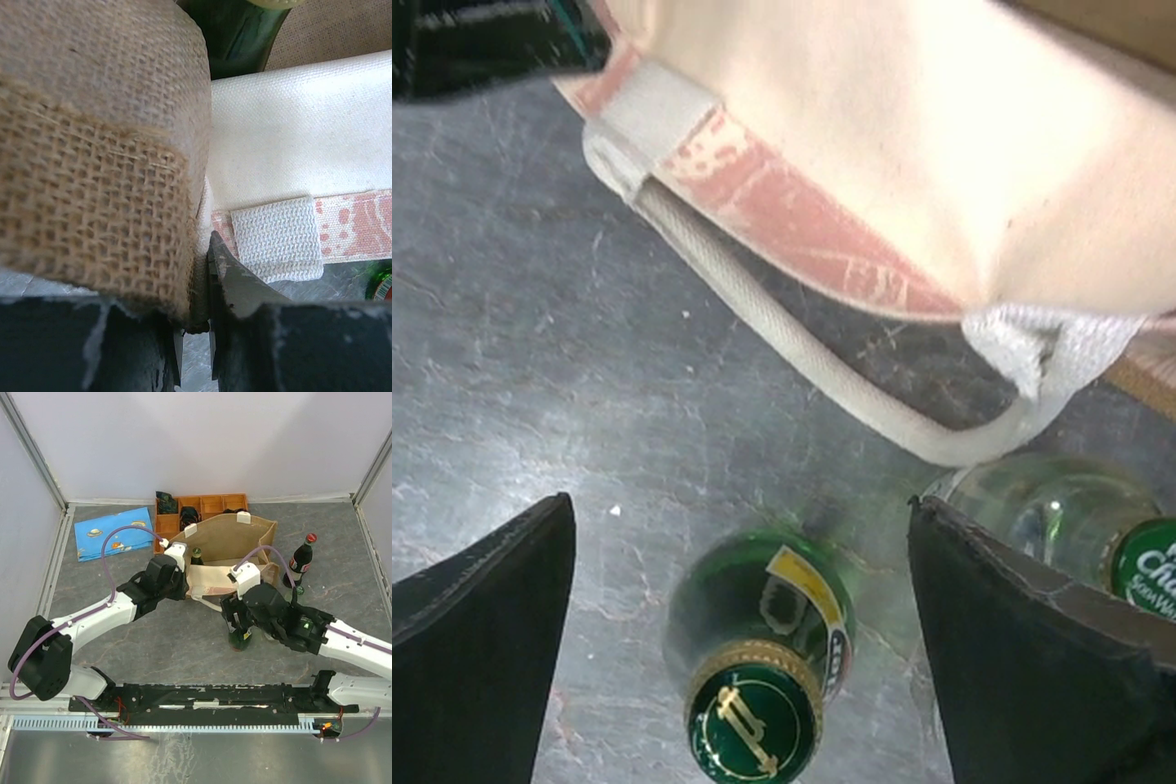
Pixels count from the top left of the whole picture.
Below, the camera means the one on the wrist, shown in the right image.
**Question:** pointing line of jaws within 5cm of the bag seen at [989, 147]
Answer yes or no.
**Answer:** No

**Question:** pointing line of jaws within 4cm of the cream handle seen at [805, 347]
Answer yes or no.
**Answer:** No

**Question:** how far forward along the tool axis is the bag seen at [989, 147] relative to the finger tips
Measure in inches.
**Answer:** Around 3.7in

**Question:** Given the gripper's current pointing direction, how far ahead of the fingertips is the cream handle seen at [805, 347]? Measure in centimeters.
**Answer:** Around 14.7cm

